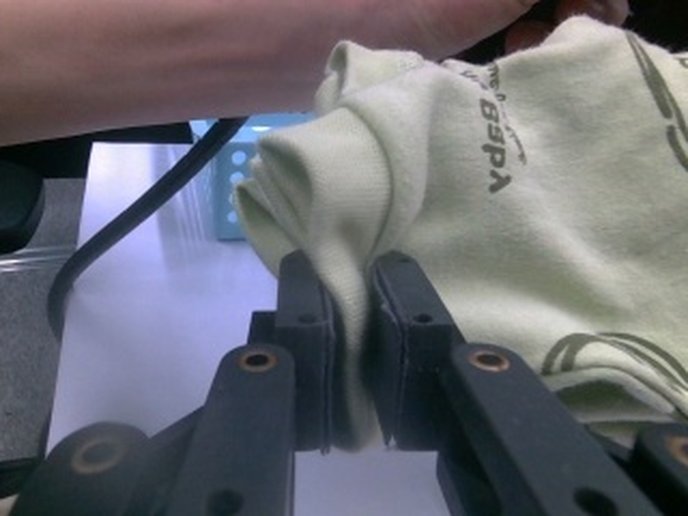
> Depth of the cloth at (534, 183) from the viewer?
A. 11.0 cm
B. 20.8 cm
A. 11.0 cm
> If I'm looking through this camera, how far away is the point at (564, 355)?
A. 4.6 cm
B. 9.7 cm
B. 9.7 cm
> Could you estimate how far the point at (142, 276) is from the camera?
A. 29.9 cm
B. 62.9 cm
A. 29.9 cm
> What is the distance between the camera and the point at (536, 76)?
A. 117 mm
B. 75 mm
A. 117 mm
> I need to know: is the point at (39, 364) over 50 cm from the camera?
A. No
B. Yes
B. Yes
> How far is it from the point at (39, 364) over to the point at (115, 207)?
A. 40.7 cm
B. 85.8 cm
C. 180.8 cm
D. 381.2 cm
B. 85.8 cm
